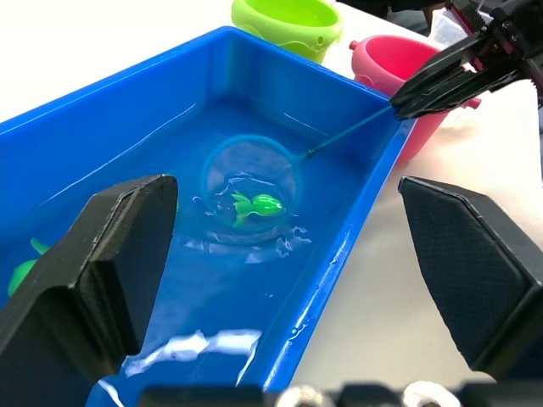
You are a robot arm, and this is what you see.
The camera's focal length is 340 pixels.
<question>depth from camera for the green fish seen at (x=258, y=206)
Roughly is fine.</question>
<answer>That's 24 cm.</answer>
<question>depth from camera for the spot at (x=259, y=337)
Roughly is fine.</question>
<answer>That's 19 cm.</answer>
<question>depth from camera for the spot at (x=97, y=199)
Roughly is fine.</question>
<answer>That's 7 cm.</answer>
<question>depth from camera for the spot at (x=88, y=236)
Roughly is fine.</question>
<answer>That's 6 cm.</answer>
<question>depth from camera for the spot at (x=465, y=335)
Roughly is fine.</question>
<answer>That's 7 cm.</answer>
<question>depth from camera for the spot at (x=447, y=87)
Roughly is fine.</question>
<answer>That's 23 cm.</answer>
